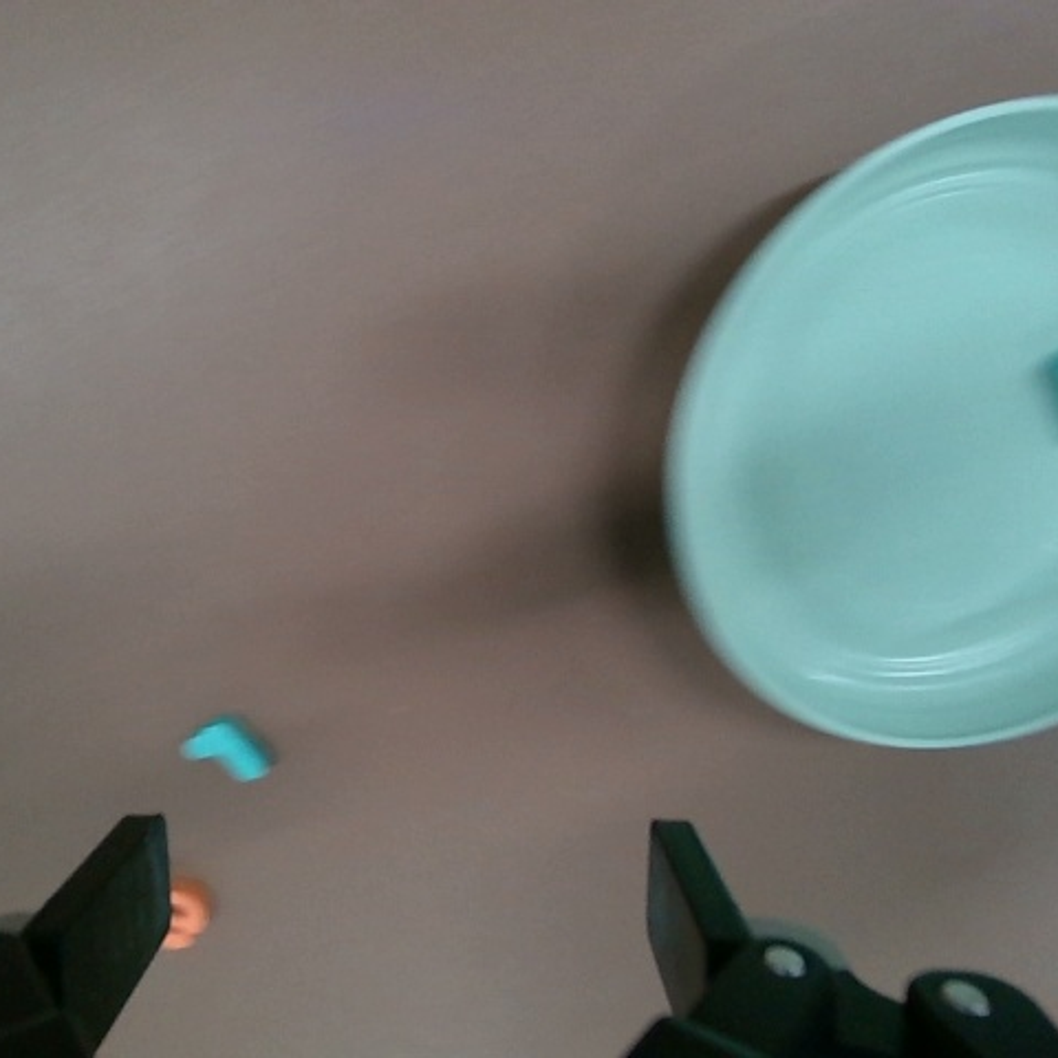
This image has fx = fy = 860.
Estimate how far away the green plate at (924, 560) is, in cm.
27.3
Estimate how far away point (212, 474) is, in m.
0.269
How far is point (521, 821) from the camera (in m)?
0.316
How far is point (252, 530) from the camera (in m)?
0.275
